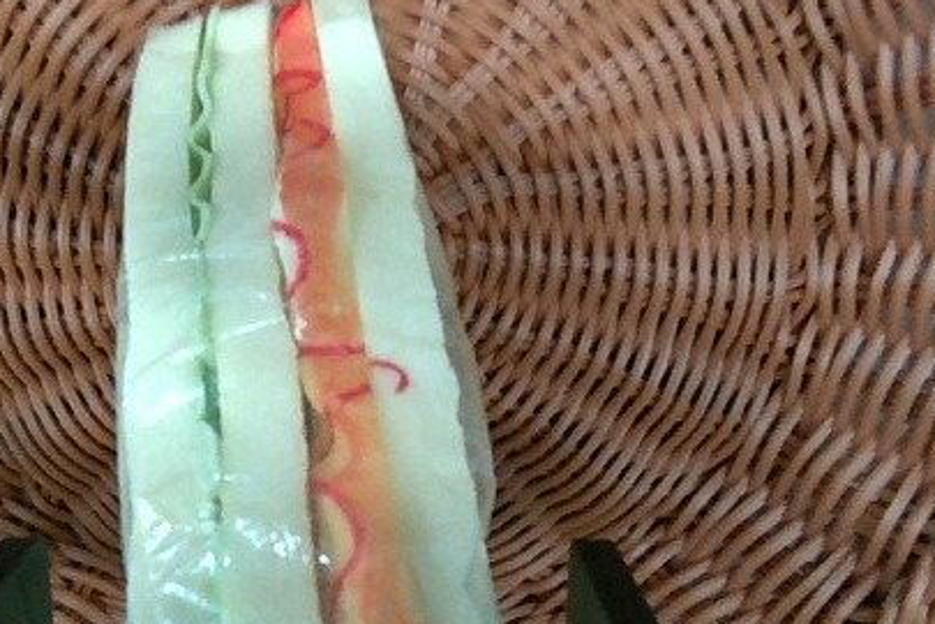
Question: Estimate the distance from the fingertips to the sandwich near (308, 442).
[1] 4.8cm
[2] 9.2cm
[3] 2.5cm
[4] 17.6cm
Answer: [1] 4.8cm

